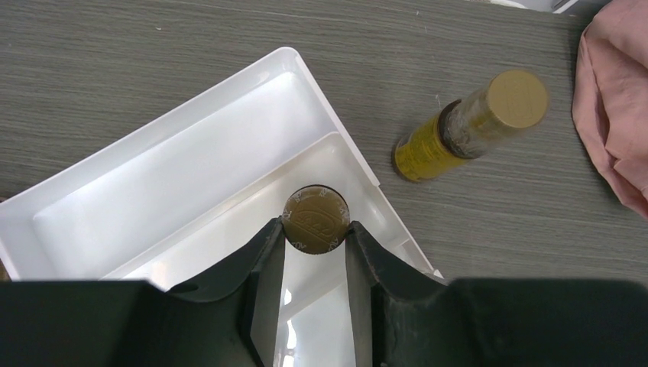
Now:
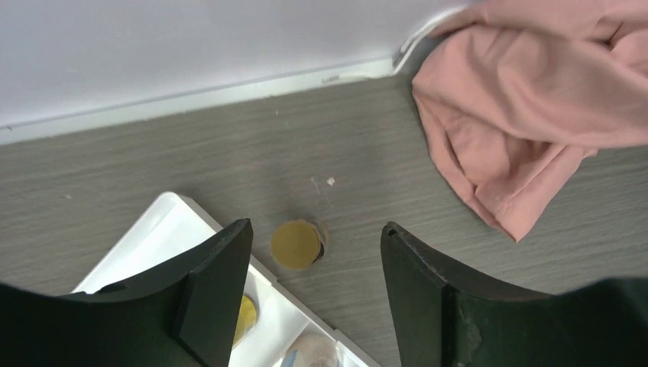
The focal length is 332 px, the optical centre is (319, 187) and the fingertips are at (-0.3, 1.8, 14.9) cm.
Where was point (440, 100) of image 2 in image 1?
[621, 47]
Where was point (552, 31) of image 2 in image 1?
out of view
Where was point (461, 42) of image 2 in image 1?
out of view
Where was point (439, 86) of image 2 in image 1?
[631, 29]
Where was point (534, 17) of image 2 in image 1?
out of view
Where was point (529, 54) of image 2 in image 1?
out of view
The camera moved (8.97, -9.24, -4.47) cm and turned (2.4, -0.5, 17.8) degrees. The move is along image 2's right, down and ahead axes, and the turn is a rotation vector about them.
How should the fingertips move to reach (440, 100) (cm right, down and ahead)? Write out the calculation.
Match in image 1: (621, 47)
Lens distortion: small
Without the rotation = (621, 47) rotated by (-2.4, 0.5, -17.8) degrees = (565, -22)
Disparity in x = 565 - 440 = 125 px
Pixels from centre = 565 - 319 = 246 px
Depth = (focal length × move right - pixels from centre × move ahead) / disparity = (332 × 8.97 - 246 × (-4.47)) / 125 = (2978.04 - (-1099.62)) / 125 = 4077.66 / 125 = 32.6 cm
Right of the camera = (x - centre x) × depth / focal length = (440 - 319) × 32.6 / 332 = 11.9 cm
Down from the camera = (y - centre y) × depth / focal length = (100 - 187) × 32.6 / 332 = -8.5 cm
From the fingertips = (right, down, depth) - fingertips = (11.9, -8.5, 32.6) - (-0.3, 1.8, 14.9) = (12.2, -10.3, 17.7) cm
Between the fingers? no
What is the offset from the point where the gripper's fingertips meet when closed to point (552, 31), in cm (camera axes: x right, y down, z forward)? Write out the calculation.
Match in image 1: out of view, so can't triangulate
Depth by eye ≈ 24.0 cm
Right of the camera ≈ 17.1 cm
Down from the camera ≈ -11.4 cm
From the fingertips = (right, down, depth) - fingertips = (17.1, -11.4, 24.0) - (-0.3, 1.8, 14.9) = (17.4, -13.2, 9.1) cm
Between the fingers? no
